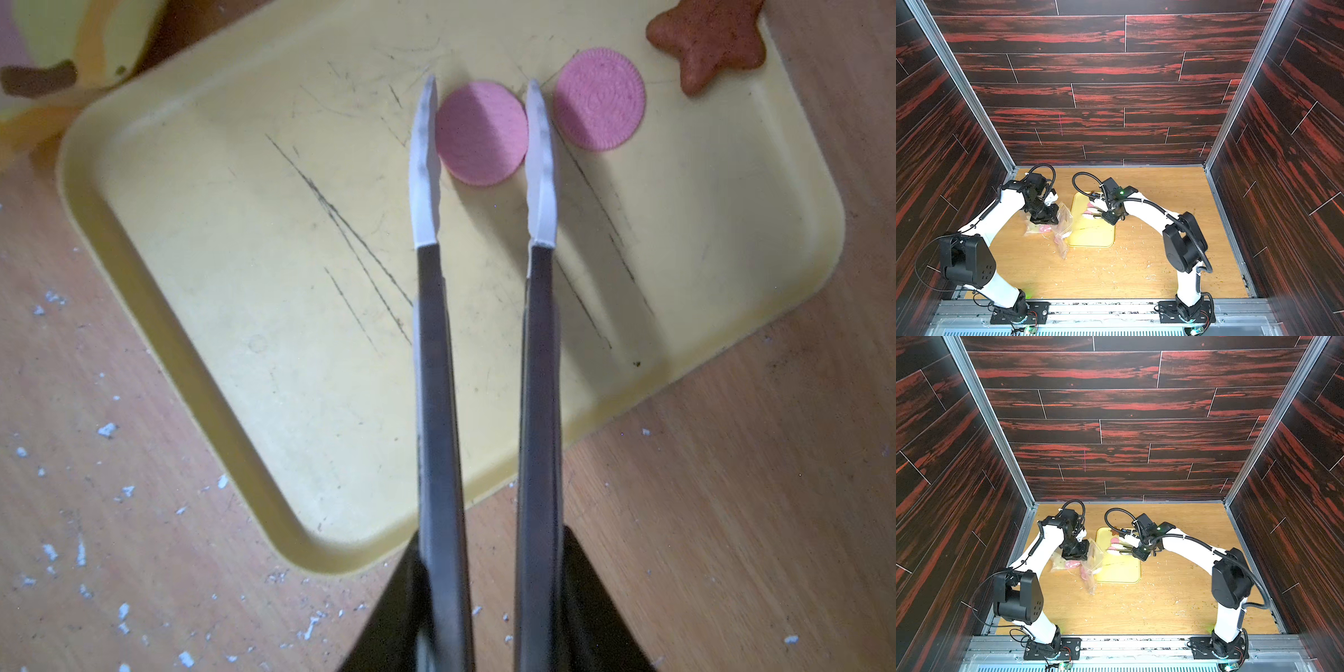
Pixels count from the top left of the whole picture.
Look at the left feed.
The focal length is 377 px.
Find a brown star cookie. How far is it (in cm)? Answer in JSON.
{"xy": [707, 40], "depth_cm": 16.8}
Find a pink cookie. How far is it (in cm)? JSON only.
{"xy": [481, 133], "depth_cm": 16.9}
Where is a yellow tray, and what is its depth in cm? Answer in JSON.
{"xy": [288, 303], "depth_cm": 17.4}
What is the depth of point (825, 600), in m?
0.20
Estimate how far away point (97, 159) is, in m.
0.17
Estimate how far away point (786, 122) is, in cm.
18.3
